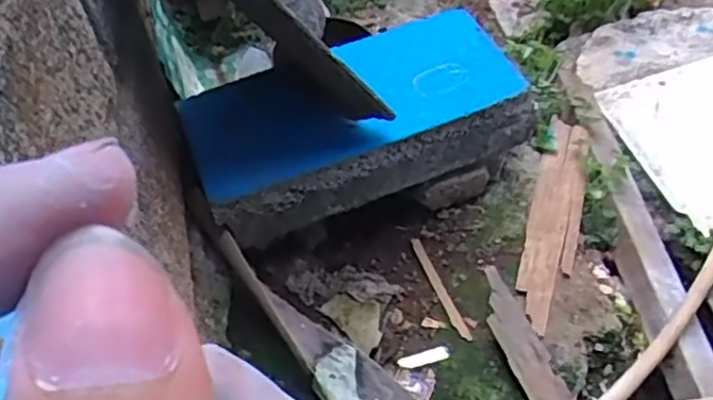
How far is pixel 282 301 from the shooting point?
775mm

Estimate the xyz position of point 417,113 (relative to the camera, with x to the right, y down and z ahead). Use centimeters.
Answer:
(6.8, -9.6, 76.6)

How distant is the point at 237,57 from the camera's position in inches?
41.71

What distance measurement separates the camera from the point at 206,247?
30.75 inches

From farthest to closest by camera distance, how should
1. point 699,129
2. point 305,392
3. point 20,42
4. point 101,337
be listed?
1. point 699,129
2. point 305,392
3. point 20,42
4. point 101,337

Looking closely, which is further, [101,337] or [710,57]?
[710,57]

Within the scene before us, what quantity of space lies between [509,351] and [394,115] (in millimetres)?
281

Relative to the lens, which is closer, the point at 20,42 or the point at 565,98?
the point at 20,42

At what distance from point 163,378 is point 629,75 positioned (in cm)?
108.6

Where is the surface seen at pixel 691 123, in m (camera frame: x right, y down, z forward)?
(0.515, -0.117, 1.062)

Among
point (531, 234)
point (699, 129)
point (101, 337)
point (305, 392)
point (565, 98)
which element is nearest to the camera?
point (101, 337)

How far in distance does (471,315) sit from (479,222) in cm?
12.8

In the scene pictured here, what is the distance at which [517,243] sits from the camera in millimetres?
837

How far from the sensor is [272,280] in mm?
823

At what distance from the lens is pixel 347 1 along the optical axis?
118.5 cm

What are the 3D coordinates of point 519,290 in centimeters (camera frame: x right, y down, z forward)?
(18.6, 10.4, 78.7)

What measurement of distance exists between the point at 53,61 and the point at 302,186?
1.224 ft

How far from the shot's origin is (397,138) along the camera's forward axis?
755 millimetres

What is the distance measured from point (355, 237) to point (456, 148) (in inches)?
6.54

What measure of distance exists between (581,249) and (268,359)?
1.325 feet

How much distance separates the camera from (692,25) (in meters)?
1.115

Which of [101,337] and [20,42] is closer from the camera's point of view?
[101,337]

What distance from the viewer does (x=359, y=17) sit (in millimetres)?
1162
